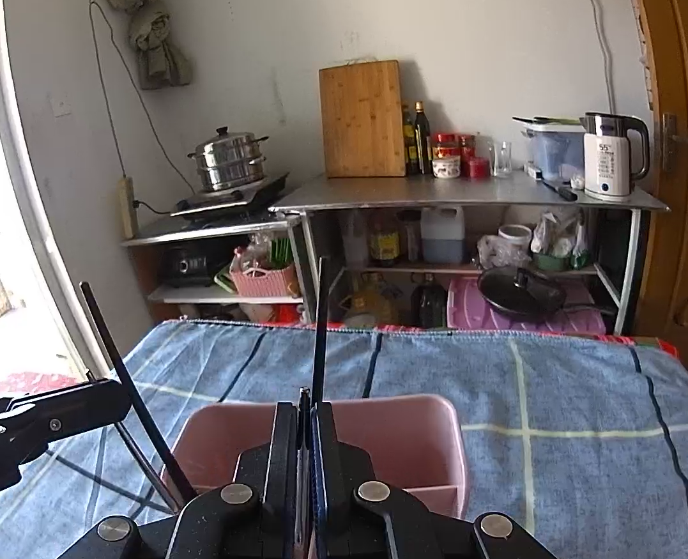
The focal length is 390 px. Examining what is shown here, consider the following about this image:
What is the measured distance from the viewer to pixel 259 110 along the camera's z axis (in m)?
1.477

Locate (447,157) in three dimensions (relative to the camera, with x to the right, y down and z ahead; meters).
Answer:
(0.359, -0.420, 1.278)

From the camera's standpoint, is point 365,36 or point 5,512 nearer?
point 5,512

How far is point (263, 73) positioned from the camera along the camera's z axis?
1.404 metres

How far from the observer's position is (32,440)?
3.71 inches

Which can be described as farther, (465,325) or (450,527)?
(465,325)

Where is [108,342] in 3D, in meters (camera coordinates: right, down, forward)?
(-0.103, 0.026, 0.149)

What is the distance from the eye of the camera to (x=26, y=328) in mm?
2348

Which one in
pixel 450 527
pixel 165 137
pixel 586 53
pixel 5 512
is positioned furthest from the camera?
pixel 165 137

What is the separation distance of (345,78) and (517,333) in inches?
47.32

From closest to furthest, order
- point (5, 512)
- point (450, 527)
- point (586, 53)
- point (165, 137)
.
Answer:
1. point (450, 527)
2. point (5, 512)
3. point (586, 53)
4. point (165, 137)

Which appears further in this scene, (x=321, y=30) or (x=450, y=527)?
(x=321, y=30)

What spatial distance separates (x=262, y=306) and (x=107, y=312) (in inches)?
24.09

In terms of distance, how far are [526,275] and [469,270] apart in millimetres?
244

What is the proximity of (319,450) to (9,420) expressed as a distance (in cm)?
10.6

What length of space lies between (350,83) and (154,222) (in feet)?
3.025

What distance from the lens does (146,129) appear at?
1.376 m

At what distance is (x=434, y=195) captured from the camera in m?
1.068

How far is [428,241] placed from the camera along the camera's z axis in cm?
139.9

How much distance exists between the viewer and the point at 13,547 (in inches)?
8.27

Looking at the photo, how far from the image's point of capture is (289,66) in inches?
54.03

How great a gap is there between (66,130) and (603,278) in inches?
74.90

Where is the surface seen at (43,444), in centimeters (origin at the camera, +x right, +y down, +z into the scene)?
(-10.8, 5.8, 10.2)
